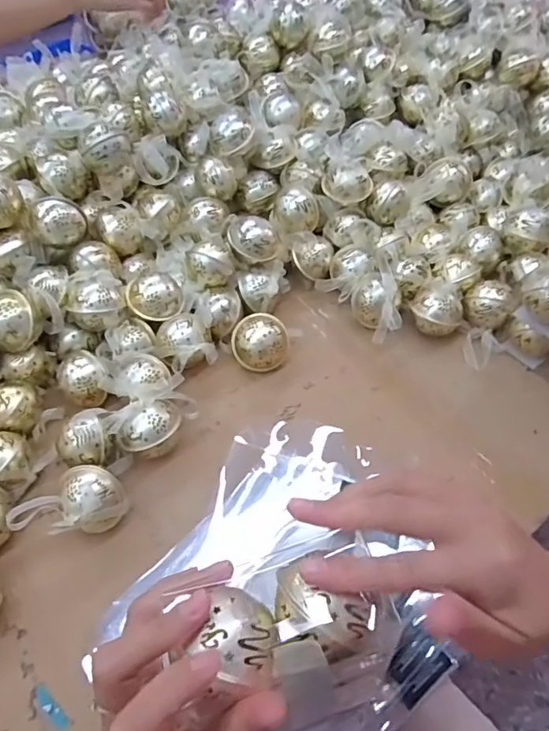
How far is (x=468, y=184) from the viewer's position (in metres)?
0.676

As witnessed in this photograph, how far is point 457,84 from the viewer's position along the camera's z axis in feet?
2.512

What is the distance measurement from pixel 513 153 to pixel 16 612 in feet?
2.662

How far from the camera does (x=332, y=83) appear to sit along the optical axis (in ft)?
2.324

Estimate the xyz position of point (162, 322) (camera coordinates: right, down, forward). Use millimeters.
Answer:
(-122, -47, 568)

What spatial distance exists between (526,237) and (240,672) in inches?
22.10

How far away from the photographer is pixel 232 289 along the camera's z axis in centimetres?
60.1

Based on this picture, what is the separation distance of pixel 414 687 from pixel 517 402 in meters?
0.288

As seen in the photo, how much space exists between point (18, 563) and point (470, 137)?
0.763m

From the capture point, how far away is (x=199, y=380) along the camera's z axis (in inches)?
22.69

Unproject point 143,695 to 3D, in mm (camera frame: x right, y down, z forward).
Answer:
(-52, 132, 210)

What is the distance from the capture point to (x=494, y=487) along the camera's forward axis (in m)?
0.493

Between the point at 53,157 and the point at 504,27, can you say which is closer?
the point at 53,157

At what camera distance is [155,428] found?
48.3 centimetres

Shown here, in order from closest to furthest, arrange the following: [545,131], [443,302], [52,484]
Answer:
[52,484], [443,302], [545,131]

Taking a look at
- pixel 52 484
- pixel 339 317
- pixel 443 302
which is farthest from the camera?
pixel 339 317

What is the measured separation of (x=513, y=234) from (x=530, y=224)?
2.1cm

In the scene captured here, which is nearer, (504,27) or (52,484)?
(52,484)

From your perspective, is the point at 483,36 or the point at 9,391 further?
the point at 483,36

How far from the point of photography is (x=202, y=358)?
569 mm

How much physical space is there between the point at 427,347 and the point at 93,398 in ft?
1.185

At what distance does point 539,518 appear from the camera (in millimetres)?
477

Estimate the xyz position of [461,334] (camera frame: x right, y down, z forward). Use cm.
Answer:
(21.1, -3.5, 59.0)
